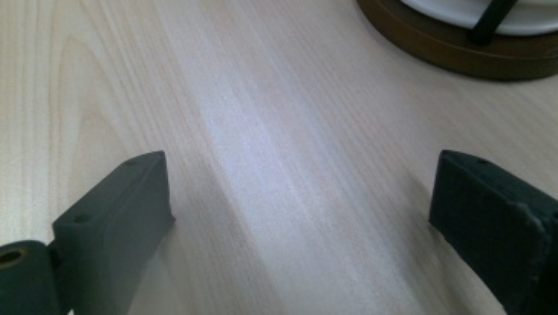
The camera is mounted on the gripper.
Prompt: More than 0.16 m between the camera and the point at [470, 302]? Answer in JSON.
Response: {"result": false}

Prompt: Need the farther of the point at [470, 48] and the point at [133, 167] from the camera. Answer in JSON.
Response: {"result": "point at [470, 48]"}

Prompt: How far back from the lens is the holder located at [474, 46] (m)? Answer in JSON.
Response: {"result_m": 0.119}

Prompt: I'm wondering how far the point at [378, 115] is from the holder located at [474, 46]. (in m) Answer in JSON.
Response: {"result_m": 0.042}

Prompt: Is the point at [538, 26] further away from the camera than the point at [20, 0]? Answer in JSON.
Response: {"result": false}

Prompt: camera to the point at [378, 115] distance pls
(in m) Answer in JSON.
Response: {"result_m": 0.121}

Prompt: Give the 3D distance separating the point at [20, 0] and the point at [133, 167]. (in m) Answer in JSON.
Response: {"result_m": 0.134}

